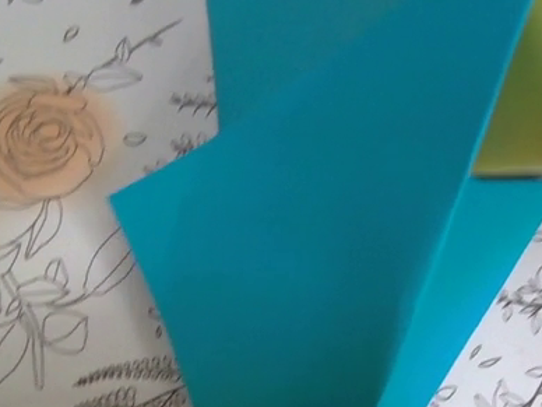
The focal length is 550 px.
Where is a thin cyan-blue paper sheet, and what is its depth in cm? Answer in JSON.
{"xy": [326, 255], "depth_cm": 10.2}
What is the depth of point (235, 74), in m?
0.129
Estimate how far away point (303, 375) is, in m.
0.105
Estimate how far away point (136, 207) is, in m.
0.117
